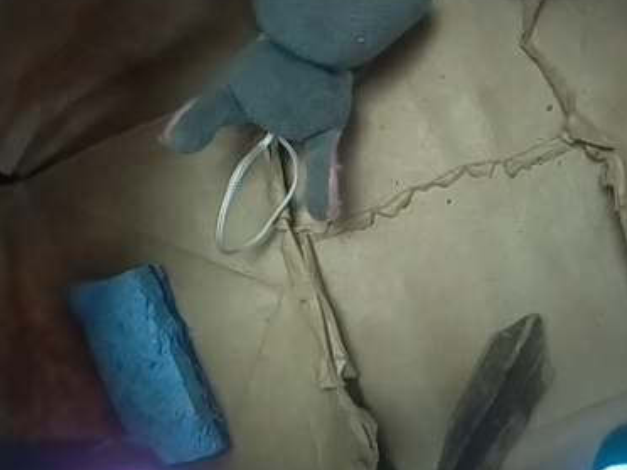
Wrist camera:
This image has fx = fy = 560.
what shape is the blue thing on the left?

a rough rectangular block

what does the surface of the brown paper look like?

it's mostly smooth with crumpled, raised creases running across it.

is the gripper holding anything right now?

no, it doesn't look like the gripper is holding anything.

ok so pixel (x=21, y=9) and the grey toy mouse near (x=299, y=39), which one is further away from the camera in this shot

grey toy mouse near (x=299, y=39)

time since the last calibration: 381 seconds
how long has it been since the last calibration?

381 seconds

